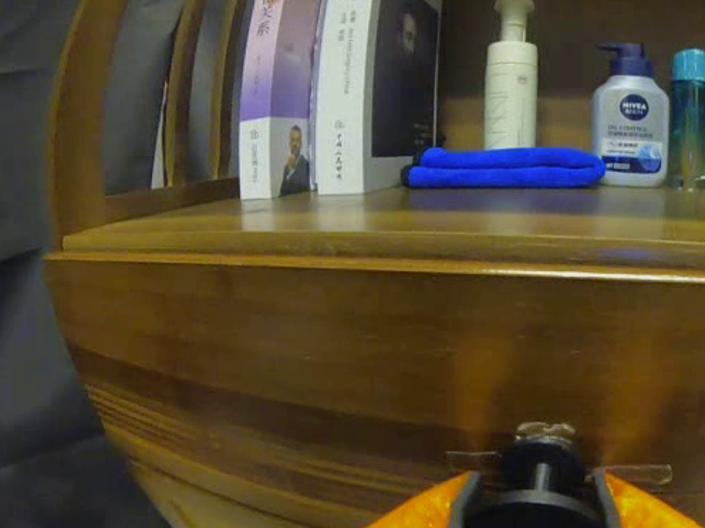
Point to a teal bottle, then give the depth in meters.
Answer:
(691,118), 0.268 meters

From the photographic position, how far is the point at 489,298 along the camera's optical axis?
117 millimetres

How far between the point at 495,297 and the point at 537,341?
1.8cm

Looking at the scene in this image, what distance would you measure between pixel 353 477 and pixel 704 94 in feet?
1.213

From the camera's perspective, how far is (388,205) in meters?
0.210

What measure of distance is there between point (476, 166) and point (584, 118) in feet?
0.606

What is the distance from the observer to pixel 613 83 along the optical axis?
28.1 centimetres

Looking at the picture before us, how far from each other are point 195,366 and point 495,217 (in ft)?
0.436

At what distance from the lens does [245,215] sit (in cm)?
22.3

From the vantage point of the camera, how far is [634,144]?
0.281 m

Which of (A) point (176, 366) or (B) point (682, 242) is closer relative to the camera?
(B) point (682, 242)

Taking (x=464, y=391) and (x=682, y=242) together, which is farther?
(x=464, y=391)

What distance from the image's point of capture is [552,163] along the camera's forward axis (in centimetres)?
27.5

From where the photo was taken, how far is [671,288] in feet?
0.305

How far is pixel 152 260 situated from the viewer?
17.8 cm

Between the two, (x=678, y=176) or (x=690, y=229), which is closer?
(x=690, y=229)

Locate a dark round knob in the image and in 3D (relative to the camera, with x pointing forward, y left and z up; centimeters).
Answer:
(536, 515), at (9.1, -3.9, -7.1)

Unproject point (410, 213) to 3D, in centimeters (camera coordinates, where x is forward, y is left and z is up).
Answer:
(17.4, -2.1, 2.2)

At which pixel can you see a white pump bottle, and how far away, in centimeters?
(509, 71), 31.7 centimeters

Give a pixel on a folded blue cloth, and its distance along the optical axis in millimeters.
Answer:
[505,161], 282 millimeters

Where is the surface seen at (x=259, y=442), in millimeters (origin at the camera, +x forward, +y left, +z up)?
(172, 43, -77)

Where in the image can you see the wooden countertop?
[552, 224]
